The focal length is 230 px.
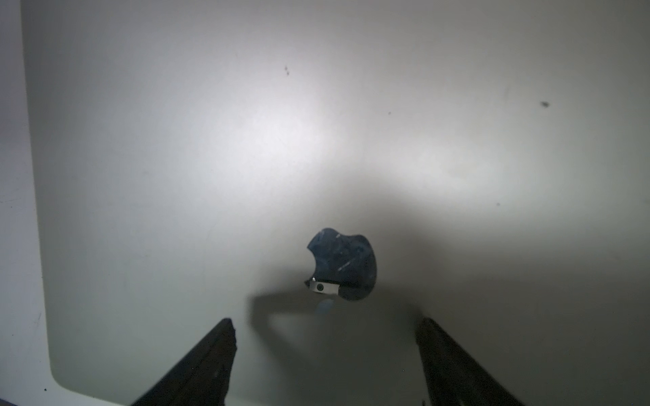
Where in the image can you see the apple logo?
[346,263]

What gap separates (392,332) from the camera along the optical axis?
106mm

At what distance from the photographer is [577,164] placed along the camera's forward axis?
0.269 ft

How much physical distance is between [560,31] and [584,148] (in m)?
0.038

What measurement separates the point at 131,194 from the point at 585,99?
0.583 feet

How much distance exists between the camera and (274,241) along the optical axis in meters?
0.099

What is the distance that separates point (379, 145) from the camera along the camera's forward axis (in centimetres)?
8.6

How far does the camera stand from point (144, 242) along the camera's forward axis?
0.103m

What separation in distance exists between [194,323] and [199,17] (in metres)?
0.123

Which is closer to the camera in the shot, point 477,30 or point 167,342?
point 477,30

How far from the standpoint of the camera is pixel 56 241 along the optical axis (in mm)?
106

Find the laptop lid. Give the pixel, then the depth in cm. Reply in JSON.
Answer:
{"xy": [246, 141], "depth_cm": 9.1}

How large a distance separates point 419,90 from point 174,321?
0.144m

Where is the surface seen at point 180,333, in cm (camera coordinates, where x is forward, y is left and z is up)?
(11.2, 7.2, -6.1)

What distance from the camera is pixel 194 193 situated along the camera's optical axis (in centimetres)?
9.7

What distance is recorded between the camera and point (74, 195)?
4.00 inches

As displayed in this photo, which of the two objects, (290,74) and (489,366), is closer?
(290,74)

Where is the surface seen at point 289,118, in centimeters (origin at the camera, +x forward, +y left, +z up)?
(8.7, 1.4, 2.9)
